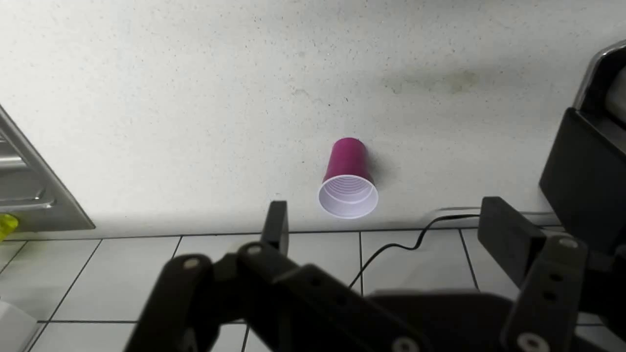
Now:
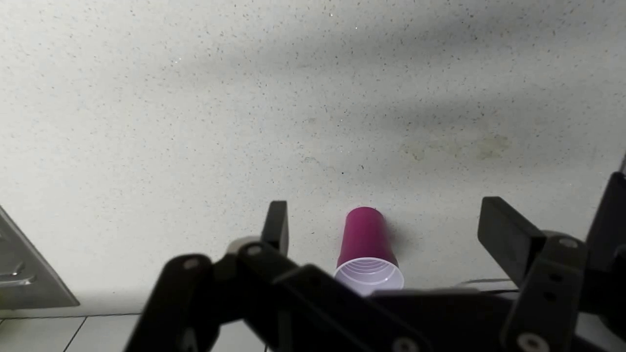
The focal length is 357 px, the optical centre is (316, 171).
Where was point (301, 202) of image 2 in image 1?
[292, 132]
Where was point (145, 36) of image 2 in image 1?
out of view
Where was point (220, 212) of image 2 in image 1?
[220, 141]
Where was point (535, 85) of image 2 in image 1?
[500, 23]
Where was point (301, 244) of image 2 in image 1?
[292, 172]
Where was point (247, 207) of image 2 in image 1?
[244, 136]
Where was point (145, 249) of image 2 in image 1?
[154, 175]
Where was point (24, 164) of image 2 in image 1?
[43, 92]
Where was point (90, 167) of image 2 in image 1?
[102, 96]
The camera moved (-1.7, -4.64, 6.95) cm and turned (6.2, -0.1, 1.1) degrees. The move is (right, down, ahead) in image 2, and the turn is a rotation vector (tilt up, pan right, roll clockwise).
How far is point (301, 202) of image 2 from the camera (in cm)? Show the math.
In image 1: (292, 132)
Lens distortion: small
With the camera's turn undone = (292, 132) rotated by (-6.2, 0.1, -1.1) degrees = (292, 171)
Shift in y = 171 - 202 = -31 px
Pixels from centre = 171 - 171 = 0 px
Depth = (focal length × move down - pixels from centre × move ahead) / shift = (357 × (-4.64) - 0 × 6.95) / (-31) = (-1656.48 - 0) / (-31) = -1656.48 / (-31) = 53.4 cm
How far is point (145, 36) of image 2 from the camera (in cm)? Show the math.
In image 1: out of view, so can't triangulate
Depth by eye ≈ 41.3 cm
